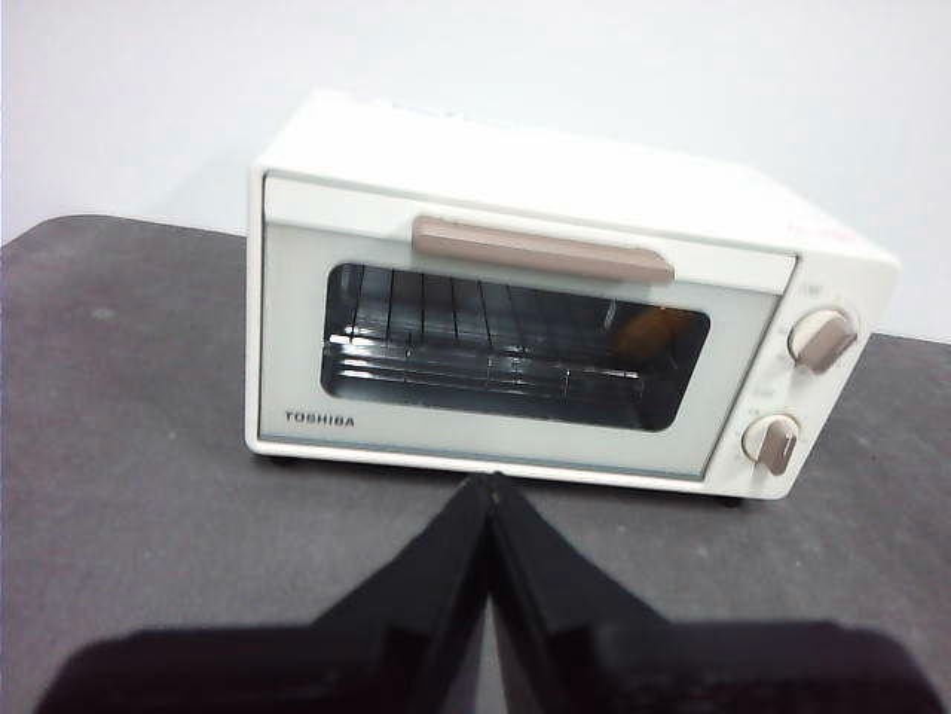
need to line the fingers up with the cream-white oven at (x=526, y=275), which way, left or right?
right
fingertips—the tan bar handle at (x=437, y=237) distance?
23.1 cm
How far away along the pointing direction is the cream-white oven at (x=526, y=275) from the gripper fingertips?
25.3 cm
